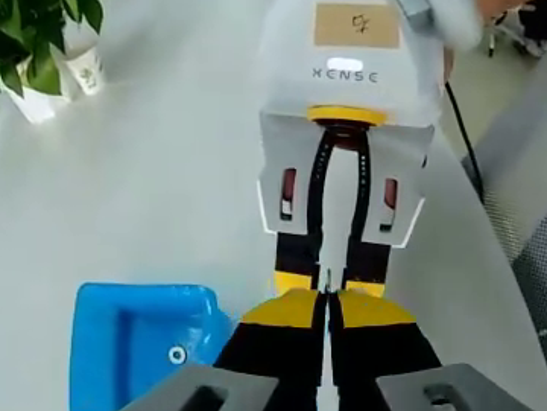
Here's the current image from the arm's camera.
The 3D distance between the spot at (98, 321) and the spot at (104, 44) comes to 65.5 cm.
Measured from the camera, the spot at (523, 47) is 153.1 cm away.
Of the spot at (403, 20) and the spot at (287, 154), the camera is farther from the spot at (287, 154).
